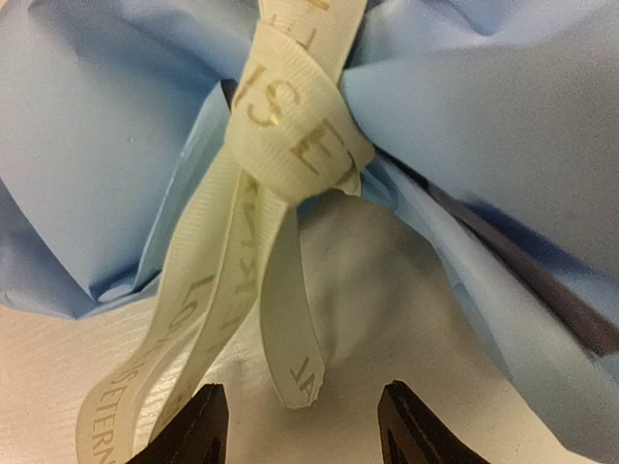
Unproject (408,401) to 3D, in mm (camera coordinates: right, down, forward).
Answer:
(29, 46, 80)

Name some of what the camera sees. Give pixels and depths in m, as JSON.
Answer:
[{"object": "bench", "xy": [58, 358], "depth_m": 0.104}]

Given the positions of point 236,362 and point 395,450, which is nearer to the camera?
point 395,450

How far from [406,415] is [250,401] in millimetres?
58

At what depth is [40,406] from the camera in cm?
9.7

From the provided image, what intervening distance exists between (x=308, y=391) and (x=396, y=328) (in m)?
0.042

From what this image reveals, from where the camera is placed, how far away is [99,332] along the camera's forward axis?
109mm

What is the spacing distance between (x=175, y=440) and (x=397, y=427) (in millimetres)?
62

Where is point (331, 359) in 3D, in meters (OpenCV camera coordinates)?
(0.010, 0.046, 0.115)

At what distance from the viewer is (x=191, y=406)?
0.074 metres

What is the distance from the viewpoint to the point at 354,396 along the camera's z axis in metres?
0.112

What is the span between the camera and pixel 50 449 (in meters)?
0.092

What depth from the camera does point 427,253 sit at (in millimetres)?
128

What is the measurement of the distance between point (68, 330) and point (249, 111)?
0.383 feet

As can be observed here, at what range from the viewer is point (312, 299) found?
0.119 m

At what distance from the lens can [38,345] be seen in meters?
0.104

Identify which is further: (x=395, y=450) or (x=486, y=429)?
(x=486, y=429)
